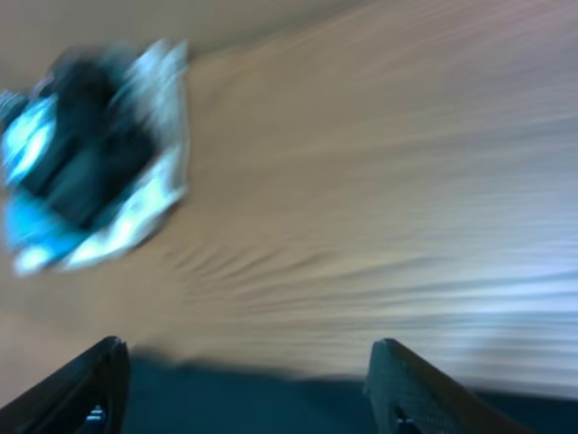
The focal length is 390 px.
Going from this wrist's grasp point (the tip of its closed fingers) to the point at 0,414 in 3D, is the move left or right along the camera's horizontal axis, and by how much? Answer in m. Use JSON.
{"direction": "left", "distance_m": 0.033}

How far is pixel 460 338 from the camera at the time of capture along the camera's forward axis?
0.262 m

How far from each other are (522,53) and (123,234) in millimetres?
399

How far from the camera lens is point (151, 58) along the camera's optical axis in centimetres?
51.0

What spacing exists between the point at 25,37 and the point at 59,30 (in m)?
0.072

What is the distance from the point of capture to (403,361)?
8.1cm

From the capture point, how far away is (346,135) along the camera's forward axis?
1.161 ft

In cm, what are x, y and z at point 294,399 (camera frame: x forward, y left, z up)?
(29.2, -0.3, -13.6)

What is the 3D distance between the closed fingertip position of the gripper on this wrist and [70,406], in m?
0.042

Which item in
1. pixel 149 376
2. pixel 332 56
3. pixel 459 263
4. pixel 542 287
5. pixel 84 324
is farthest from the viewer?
pixel 84 324

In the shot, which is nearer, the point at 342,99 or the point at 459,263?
the point at 459,263

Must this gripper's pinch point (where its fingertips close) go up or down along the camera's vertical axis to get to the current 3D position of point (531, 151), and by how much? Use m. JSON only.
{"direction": "up", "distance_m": 0.078}

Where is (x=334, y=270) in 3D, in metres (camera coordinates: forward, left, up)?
(0.319, -0.035, -0.043)

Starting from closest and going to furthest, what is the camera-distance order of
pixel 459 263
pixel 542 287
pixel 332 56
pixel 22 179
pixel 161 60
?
pixel 542 287 → pixel 459 263 → pixel 332 56 → pixel 22 179 → pixel 161 60

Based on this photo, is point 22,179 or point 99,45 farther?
point 99,45

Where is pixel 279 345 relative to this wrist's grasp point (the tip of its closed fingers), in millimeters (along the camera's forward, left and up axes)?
(228, -2, -71)

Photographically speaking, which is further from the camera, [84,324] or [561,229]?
[84,324]

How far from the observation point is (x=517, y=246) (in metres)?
0.263

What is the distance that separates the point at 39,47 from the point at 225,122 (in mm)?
347

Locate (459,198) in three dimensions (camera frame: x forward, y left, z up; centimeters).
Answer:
(29.0, -12.0, 1.3)

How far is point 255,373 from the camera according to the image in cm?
32.1

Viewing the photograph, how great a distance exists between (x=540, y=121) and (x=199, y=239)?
0.304 m

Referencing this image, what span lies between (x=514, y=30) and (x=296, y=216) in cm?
21.8

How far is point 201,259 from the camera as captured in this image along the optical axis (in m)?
0.395

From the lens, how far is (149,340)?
1.299 ft

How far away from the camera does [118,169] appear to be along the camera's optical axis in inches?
15.28

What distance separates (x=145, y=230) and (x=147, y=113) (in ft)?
0.453
